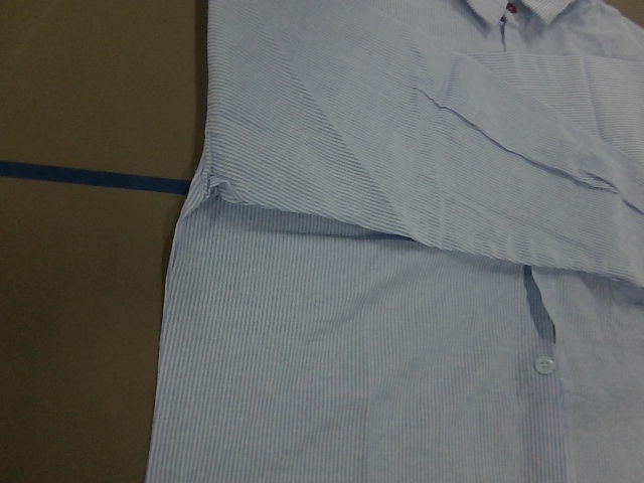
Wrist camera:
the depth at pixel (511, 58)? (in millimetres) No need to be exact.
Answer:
421 mm
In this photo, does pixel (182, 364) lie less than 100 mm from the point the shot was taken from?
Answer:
nope
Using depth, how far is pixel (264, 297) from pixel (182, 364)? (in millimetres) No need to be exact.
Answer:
63 mm
